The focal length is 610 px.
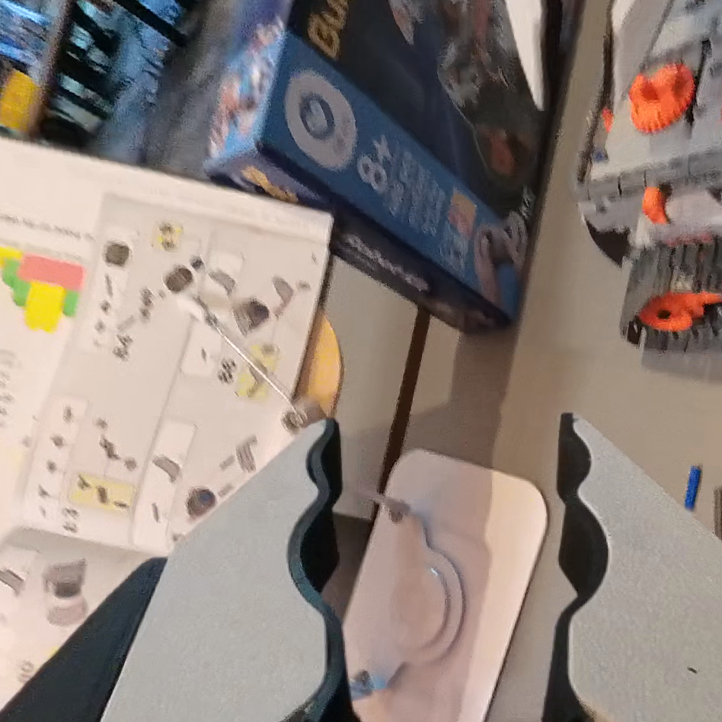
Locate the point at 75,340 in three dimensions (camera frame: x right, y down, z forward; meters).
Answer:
(-0.147, -0.003, 0.366)

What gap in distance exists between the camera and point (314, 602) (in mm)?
88

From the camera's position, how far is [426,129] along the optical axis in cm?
41.5

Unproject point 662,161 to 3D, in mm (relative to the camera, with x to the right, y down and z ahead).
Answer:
(133, -83, 271)

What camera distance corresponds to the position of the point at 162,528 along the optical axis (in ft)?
1.066

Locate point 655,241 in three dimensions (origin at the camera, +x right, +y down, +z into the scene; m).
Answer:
(0.136, -0.051, 0.278)

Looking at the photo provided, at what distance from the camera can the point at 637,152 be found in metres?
0.285

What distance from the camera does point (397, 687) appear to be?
425 mm

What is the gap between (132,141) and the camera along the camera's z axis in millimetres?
5250

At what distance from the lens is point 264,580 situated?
0.086 m

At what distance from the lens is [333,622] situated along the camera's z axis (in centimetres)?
7.7

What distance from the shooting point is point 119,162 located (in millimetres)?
391
